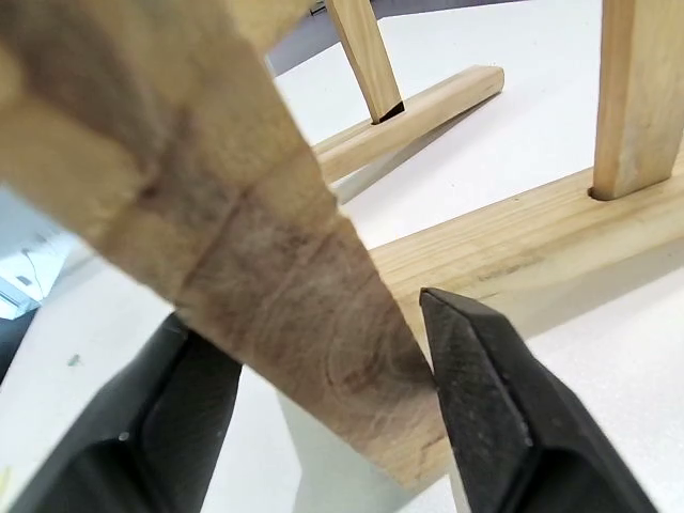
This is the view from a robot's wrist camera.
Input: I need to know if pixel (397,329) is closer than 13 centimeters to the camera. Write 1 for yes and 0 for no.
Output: 1
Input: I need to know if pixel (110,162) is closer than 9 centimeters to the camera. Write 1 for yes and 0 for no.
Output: 1
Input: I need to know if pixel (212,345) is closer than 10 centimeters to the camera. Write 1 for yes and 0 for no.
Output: 1
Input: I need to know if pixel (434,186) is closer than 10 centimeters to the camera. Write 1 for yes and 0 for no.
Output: 0
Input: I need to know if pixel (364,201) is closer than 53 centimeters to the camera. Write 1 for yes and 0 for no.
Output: 1
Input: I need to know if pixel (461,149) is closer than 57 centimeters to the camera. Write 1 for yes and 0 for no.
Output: 1
